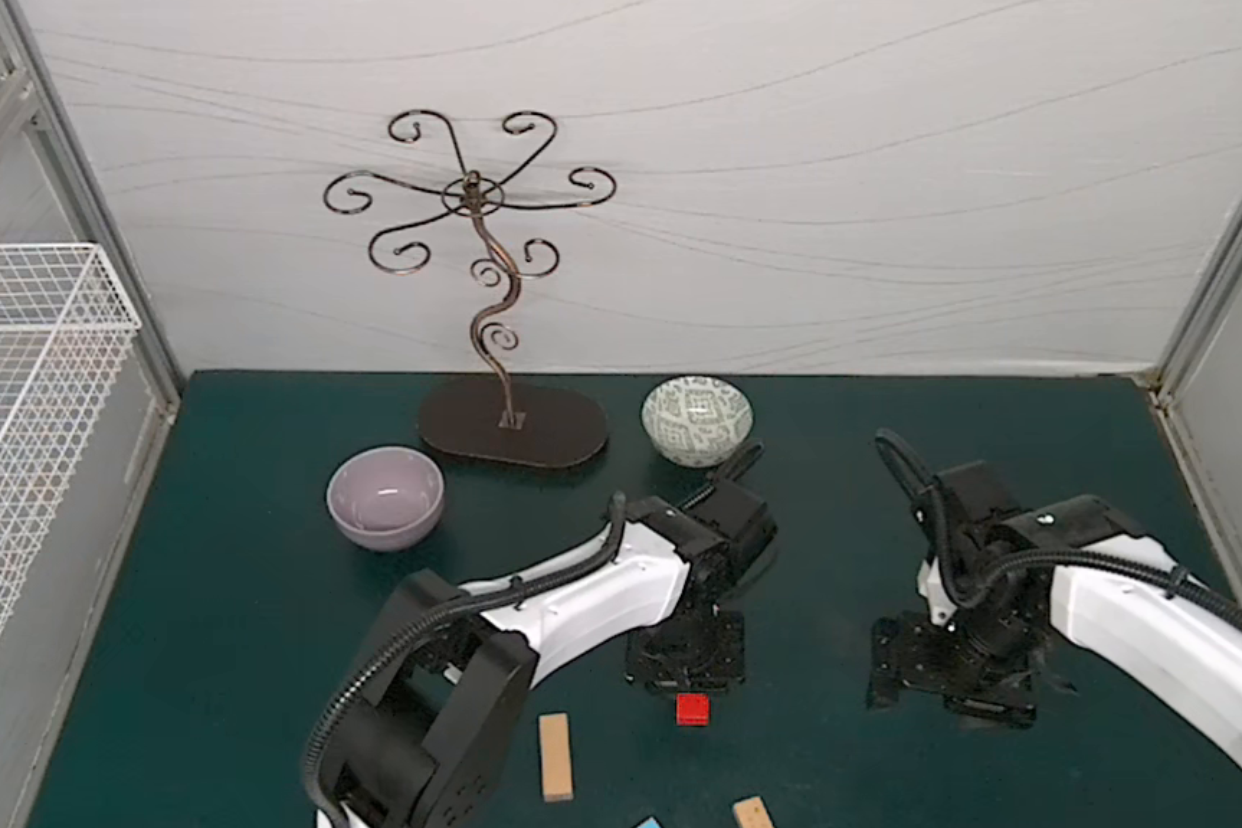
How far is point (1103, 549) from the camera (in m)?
0.616
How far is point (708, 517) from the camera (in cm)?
82.9
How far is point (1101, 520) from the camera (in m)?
0.645
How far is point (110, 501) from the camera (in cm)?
117.3
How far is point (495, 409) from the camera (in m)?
1.167
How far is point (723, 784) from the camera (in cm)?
92.9
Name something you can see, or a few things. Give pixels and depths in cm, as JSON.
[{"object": "purple bowl", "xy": [386, 496], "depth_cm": 109.1}, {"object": "brown metal jewelry stand", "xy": [553, 426], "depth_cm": 117.9}, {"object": "patterned white green bowl", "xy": [694, 421], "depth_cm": 118.9}]
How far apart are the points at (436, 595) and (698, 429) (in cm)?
62.4
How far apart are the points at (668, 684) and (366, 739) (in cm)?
35.2
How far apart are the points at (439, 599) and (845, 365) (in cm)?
78.0
